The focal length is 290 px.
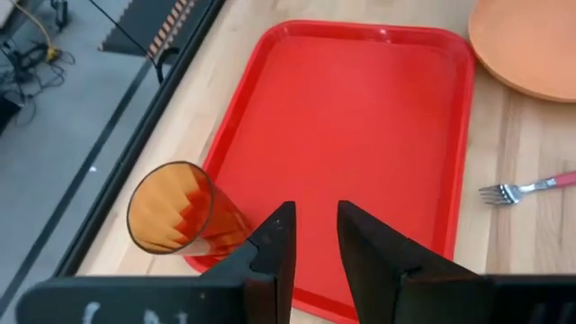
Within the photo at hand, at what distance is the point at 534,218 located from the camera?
347mm

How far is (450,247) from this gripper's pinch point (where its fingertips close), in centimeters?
29.7

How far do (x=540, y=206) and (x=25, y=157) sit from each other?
254.6 cm

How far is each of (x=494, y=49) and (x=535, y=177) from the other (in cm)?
21.1

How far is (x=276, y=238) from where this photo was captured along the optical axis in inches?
2.88

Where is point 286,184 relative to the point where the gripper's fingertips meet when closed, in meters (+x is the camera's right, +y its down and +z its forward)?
(-0.016, 0.009, 0.322)

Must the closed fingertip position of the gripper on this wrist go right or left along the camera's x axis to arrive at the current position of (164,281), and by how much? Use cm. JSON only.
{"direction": "left", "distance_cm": 2.5}

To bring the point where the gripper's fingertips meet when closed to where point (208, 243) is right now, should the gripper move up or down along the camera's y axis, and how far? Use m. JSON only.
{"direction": "down", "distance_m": 0.058}

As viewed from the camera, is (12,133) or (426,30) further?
(12,133)

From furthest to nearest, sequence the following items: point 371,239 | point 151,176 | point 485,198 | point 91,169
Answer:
point 91,169 → point 485,198 → point 151,176 → point 371,239

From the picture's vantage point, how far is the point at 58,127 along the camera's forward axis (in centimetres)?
192.1

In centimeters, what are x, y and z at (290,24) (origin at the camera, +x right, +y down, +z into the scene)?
(-0.1, -25.4, 52.6)

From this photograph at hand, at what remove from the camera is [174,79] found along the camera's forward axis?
1.800 ft

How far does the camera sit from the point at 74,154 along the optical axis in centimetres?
179.9

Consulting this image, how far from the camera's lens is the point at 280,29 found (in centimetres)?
52.9

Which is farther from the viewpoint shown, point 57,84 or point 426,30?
point 57,84

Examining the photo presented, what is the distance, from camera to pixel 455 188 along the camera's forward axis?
36.1cm

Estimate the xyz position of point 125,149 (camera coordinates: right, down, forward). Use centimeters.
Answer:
(-28.9, -2.7, 50.7)

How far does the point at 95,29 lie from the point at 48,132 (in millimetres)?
912

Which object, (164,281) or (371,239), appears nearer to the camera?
(164,281)

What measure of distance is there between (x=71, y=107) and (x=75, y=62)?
42.8 cm

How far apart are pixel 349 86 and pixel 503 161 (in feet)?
0.787

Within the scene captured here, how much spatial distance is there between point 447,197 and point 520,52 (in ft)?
0.875

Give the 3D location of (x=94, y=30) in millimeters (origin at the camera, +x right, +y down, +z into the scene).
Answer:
(-1534, -1053, 2250)

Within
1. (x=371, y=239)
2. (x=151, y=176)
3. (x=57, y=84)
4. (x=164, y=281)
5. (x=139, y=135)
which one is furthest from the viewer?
(x=57, y=84)

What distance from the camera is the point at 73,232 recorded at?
61.97 inches

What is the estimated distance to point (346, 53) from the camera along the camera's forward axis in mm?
500
